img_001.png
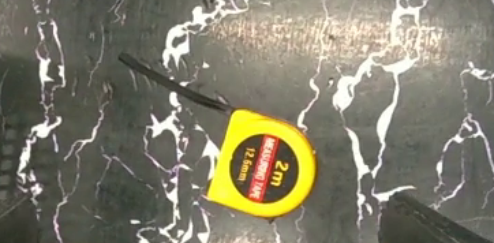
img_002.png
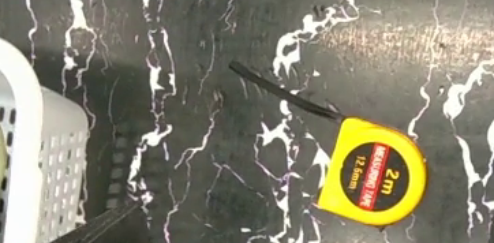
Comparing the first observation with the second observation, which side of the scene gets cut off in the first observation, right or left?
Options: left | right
left
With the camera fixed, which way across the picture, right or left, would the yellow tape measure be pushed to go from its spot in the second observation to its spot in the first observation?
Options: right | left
left
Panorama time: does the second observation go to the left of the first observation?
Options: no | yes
yes
